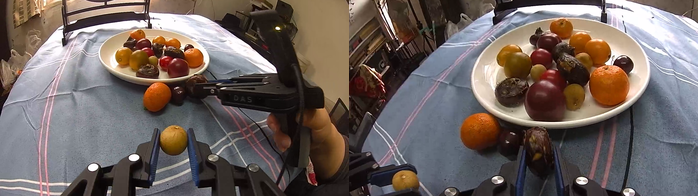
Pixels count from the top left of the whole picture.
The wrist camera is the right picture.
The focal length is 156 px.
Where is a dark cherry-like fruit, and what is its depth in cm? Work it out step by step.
Pixel: (510, 140)
Edges: (503, 156), (515, 129)
Size in the image = √((515 - 503)² + (156 - 129)²) = 30 px
Actual size ≈ 2.8 cm
Depth = focal length · actual size / size in the image = 156 · 2.8 / 30 = 14.6 cm
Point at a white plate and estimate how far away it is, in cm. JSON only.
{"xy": [635, 53], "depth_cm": 18.9}
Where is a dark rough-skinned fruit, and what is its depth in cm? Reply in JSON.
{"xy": [539, 150], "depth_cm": 11.1}
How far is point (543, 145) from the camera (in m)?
0.11
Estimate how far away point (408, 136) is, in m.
0.20
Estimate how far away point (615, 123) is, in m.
0.16
